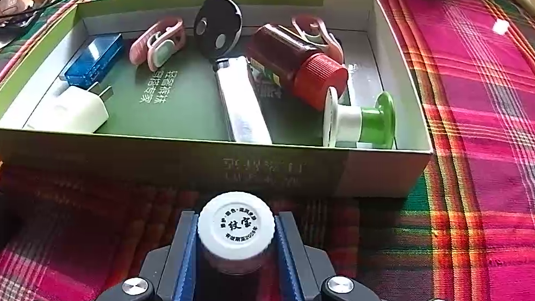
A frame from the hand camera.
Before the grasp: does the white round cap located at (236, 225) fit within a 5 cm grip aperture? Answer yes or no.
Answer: Yes
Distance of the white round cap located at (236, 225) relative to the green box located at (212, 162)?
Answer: ~3.7 cm
